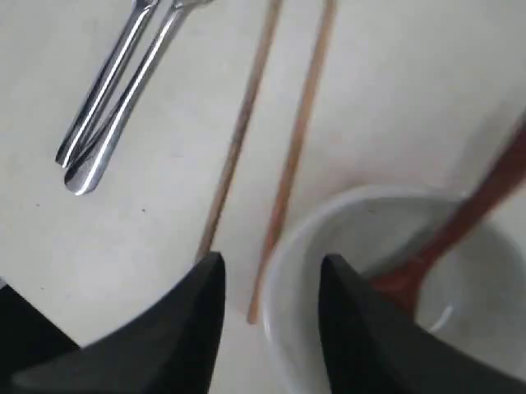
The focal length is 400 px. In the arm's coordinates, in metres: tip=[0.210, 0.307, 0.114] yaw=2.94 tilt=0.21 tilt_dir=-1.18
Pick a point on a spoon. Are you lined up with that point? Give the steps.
Spoon: pixel (400, 283)
Spot straight below the gripper: (285, 201)
Error right in the image ≈ 0.058 m
Error up in the image ≈ -0.028 m
Image right, in the arm's axes = (cos(yaw), sin(yaw)) = (cos(2.94), sin(2.94)) = (-0.980, 0.200)
Image up, in the arm's axes = (-sin(yaw), cos(yaw)) = (-0.200, -0.980)
Move = error right × image right + error up × image up = 0.058 × (-0.980, 0.200) + (-0.028) × (-0.200, -0.980) = (-0.051, 0.039) m
Target = tip + move = (0.210, 0.307) + (-0.051, 0.039) = (0.159, 0.346) m
Distance to move = √((-0.051)² + 0.039²) = 0.064 m
Lined up (within 0.02 m)? 0.064 ≥ 0.02, so no
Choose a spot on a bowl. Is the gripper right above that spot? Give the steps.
Bowl: pixel (472, 303)
Spot straight below the gripper: (285, 201)
Error right in the image ≈ 0.101 m
Error up in the image ≈ -0.046 m
Image right, in the arm's axes = (cos(yaw), sin(yaw)) = (cos(2.94), sin(2.94)) = (-0.980, 0.200)
Image up, in the arm's axes = (-sin(yaw), cos(yaw)) = (-0.200, -0.980)
Move = error right × image right + error up × image up = 0.101 × (-0.980, 0.200) + (-0.046) × (-0.200, -0.980) = (-0.090, 0.065) m
Target = tip + move = (0.210, 0.307) + (-0.090, 0.065) = (0.120, 0.372) m
Distance to move = √((-0.090)² + 0.065²) = 0.111 m
Lined up (within 0.02 m)? 0.111 ≥ 0.02, so no
